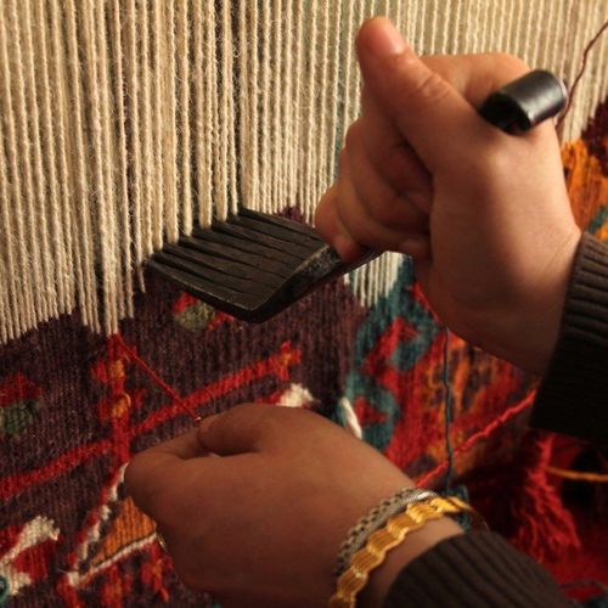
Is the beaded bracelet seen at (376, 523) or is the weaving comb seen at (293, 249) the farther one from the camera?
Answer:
The weaving comb sits farther back.
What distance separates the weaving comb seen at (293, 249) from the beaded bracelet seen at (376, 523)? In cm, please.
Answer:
That's roughly 16.1 centimetres.
